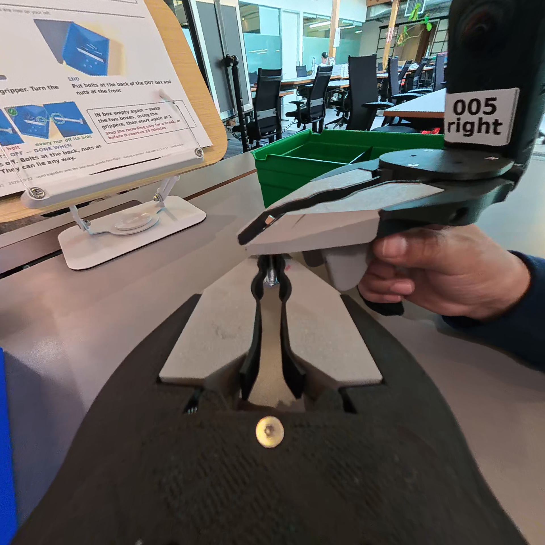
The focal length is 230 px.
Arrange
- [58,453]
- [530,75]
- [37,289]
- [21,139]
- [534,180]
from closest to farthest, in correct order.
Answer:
[530,75] → [58,453] → [21,139] → [37,289] → [534,180]

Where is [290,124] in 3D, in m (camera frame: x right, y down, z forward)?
(0.326, -2.714, 4.200)

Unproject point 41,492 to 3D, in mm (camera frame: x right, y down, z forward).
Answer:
(-152, 145, 151)

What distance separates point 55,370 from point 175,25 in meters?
0.471

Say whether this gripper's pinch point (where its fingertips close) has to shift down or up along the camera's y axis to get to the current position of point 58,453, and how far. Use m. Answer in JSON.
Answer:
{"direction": "down", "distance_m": 0.146}

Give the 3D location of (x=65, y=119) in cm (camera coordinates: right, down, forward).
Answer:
(-23.3, -17.3, 25.8)

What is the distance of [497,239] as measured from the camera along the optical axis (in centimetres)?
32.7

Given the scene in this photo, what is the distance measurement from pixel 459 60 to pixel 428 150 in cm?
4.8

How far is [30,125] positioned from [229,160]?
1.753 ft

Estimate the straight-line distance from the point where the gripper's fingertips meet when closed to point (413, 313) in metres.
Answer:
0.182

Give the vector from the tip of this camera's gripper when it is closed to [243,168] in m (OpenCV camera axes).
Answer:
(-0.080, -0.279, 0.495)

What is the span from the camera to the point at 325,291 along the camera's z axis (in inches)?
3.82

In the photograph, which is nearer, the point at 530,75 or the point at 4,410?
the point at 530,75

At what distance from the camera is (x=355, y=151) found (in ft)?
1.545

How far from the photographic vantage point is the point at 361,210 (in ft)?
0.351

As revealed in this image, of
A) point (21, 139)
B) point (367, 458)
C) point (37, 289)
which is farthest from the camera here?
point (37, 289)

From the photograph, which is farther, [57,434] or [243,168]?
[243,168]

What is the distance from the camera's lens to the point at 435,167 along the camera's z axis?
5.11 inches

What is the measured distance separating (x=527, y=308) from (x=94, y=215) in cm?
64.9

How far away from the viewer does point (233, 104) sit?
0.856m

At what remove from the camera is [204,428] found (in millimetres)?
50

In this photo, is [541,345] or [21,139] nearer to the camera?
[541,345]

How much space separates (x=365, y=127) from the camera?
6.822ft

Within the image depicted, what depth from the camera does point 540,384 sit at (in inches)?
7.14

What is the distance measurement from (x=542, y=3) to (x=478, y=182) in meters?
0.068

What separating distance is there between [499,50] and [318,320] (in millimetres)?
159

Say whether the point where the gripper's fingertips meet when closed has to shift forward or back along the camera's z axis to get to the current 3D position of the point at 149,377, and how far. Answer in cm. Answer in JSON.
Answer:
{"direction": "back", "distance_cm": 8.8}
